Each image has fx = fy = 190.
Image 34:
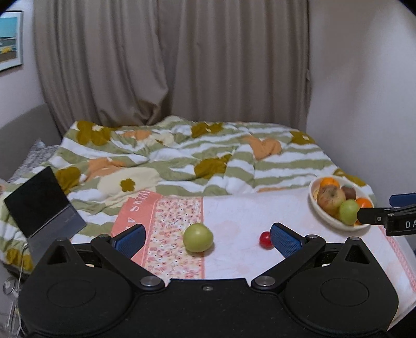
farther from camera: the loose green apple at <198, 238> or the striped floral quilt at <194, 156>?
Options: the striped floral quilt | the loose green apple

the striped floral quilt

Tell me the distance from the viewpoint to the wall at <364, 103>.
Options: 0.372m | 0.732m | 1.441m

0.732m

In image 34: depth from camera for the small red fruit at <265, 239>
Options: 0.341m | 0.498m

0.341m

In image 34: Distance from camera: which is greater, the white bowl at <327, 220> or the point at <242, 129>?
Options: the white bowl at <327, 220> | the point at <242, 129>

the point at <242, 129>

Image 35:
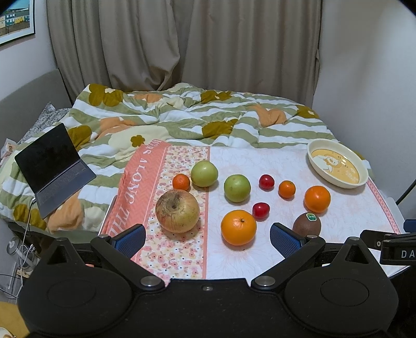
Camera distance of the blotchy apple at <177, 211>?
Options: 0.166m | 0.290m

0.290m

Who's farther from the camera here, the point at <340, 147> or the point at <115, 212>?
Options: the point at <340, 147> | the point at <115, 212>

the point at <340, 147>

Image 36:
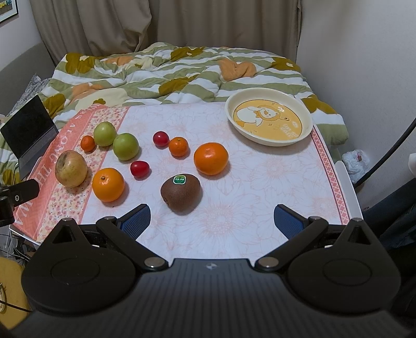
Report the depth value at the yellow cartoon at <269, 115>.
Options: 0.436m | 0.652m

0.436m

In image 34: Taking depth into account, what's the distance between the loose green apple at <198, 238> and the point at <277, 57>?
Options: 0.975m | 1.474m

1.474m

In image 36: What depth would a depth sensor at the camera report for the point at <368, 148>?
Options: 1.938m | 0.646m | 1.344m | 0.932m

0.646m

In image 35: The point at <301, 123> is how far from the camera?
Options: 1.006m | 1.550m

1.006m

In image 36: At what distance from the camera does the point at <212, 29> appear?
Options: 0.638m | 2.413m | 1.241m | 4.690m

1.241m

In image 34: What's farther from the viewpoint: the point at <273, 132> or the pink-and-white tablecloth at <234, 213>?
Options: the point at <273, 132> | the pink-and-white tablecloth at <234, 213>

the point at <273, 132>

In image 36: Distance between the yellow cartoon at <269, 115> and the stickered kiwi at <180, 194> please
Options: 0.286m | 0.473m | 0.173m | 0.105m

0.286m

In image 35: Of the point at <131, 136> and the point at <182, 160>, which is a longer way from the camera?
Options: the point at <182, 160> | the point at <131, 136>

the point at <131, 136>

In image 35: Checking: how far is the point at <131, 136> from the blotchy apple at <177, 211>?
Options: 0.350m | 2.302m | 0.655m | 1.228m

0.655m

